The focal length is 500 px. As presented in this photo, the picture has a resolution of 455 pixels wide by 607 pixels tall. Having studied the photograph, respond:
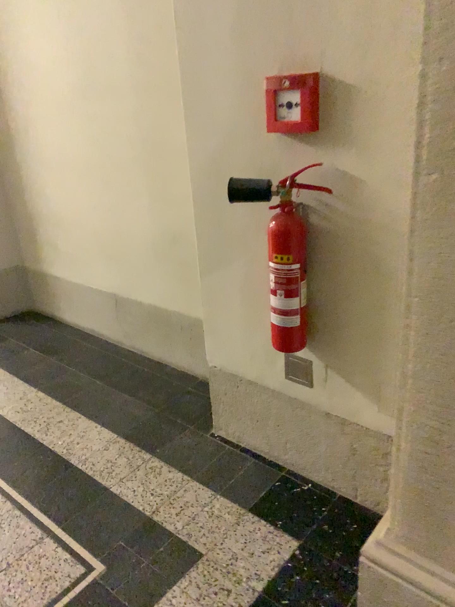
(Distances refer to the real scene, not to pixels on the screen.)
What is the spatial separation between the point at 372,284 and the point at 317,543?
77 cm

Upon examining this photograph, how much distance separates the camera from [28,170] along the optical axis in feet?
8.95

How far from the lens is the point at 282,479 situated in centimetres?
172

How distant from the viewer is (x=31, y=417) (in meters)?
2.15

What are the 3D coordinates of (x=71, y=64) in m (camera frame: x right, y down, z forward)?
(-0.67, -1.00, 2.18)

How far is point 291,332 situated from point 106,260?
1.36m

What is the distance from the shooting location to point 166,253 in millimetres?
2213

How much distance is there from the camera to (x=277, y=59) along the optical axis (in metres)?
1.25

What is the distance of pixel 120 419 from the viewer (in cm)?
209

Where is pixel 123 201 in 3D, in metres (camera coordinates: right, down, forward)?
(-0.47, -0.43, 2.28)

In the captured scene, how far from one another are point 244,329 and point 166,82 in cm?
96

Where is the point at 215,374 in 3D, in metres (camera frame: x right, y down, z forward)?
(-0.04, 0.29, 1.85)

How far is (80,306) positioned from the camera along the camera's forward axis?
285 cm

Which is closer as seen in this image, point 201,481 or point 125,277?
point 201,481

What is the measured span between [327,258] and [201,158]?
0.50 meters

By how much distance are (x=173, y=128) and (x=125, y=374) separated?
1.16m

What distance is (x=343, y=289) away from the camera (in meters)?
1.36

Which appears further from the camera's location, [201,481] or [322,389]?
[201,481]

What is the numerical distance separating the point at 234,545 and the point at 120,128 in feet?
5.37

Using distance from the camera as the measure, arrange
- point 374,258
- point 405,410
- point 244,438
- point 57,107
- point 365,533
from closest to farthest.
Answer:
point 405,410 → point 374,258 → point 365,533 → point 244,438 → point 57,107

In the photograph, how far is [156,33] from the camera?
1.81 meters

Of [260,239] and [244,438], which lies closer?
[260,239]

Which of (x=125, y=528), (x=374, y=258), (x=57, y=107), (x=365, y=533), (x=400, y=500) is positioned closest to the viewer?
(x=400, y=500)
